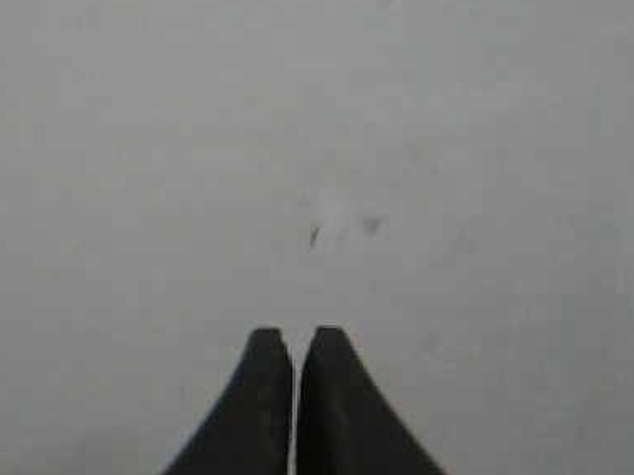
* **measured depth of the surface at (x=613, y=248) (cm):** 26.1
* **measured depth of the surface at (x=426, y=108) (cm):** 24.2
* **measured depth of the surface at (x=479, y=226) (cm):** 25.4
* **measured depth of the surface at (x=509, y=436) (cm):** 27.8
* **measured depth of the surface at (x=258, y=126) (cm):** 23.9
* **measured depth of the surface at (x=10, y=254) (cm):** 24.3
